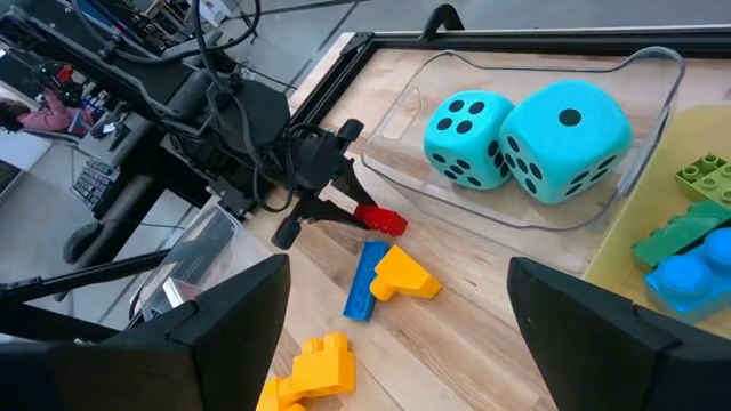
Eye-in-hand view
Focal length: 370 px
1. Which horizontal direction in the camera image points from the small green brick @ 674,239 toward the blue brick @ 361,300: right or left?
left
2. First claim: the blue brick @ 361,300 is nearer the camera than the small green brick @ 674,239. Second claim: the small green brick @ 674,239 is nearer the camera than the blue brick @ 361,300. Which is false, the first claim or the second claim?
the first claim
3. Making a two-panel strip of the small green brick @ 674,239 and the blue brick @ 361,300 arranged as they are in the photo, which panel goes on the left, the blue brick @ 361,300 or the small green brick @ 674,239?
the blue brick
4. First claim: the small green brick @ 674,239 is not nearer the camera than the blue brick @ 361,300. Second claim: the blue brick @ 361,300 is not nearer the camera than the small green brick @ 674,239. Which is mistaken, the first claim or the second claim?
the first claim
